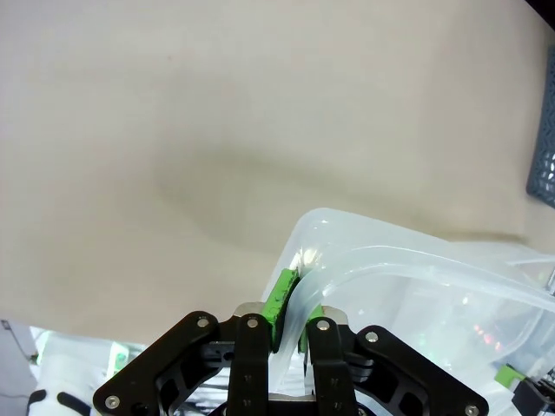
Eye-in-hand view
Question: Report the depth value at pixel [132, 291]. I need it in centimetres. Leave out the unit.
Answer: 32.9

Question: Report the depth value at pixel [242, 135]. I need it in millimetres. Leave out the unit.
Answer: 299

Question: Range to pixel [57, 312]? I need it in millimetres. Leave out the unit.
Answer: 316

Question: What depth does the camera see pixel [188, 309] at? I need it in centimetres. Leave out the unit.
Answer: 35.4

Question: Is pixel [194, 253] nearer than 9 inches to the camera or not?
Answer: No

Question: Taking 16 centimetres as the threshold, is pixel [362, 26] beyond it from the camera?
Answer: Yes

